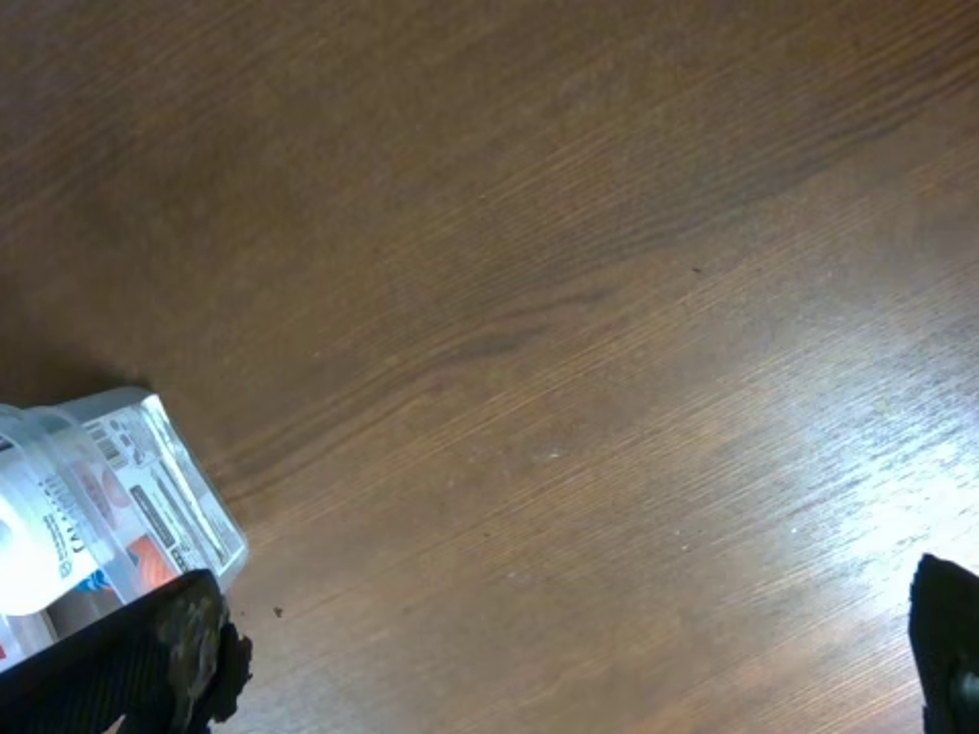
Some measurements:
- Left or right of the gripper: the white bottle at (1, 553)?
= left
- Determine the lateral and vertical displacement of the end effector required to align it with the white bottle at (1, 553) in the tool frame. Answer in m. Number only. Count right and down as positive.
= (-0.202, 0.094)
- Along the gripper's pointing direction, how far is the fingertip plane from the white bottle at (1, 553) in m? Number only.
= 0.119
